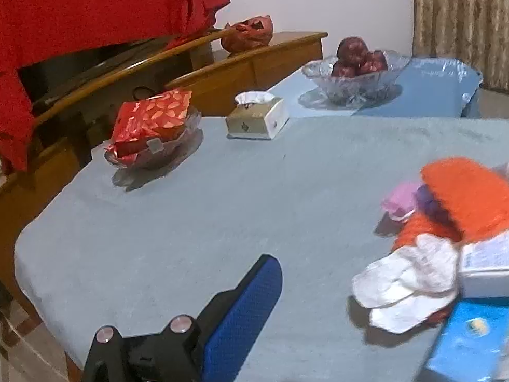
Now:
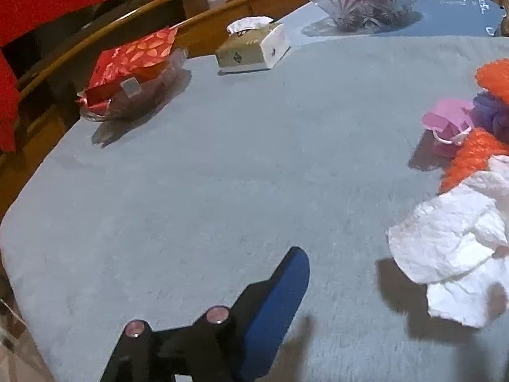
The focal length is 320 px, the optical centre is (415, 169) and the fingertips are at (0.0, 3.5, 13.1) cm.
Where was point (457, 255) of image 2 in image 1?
[388, 293]
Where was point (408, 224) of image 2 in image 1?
[363, 275]
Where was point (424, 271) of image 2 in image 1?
[370, 301]
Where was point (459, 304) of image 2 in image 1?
[389, 320]
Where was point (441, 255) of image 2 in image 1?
[379, 293]
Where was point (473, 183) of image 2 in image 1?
[401, 252]
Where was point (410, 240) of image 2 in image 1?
[363, 284]
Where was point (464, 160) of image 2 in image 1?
[404, 234]
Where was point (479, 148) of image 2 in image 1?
[414, 227]
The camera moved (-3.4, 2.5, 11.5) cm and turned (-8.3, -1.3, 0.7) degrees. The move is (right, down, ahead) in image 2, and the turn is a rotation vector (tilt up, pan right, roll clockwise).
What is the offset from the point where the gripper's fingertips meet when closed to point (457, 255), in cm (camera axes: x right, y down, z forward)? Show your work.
Same point in image 1: (388, 293)
Lens distortion: small
Without the rotation = (388, 293) rotated by (8.3, 1.3, -0.7) degrees = (397, 242)
Parallax in x = 397 - 457 = -60 px
Pixels from centre = 397 - 415 = -18 px
Depth = (focal length * move right - pixels from centre * move ahead) / parallax = (320 * (-3.4) - (-18) * 11.5) / (-60) = (-1088 - (-207)) / (-60) = -881 / (-60) = 14.7 cm
Right of the camera ~ 2.0 cm
Down from the camera ~ 4.1 cm
Offset = (right, down, depth) - fingertips = (2.0, 4.1, 14.7) - (0.0, 3.5, 13.1) = (2.0, 0.6, 1.6) cm
Between the fingers? maybe
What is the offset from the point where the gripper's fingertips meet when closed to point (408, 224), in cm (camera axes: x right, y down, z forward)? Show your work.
Same point in image 1: (363, 275)
Lens distortion: too large to triangulate
Depth ~ 16.0 cm
Right of the camera = (x - centre x) * depth / focal length = (408 - 415) * 16.0 / 320 = -0.3 cm
Down from the camera = (y - centre y) * depth / focal length = (224 - 169) * 16.0 / 320 = 2.8 cm
Offset = (right, down, depth) - fingertips = (-0.3, 2.8, 16.0) - (0.0, 3.5, 13.1) = (-0.3, -0.7, 2.9) cm
Between the fingers? no
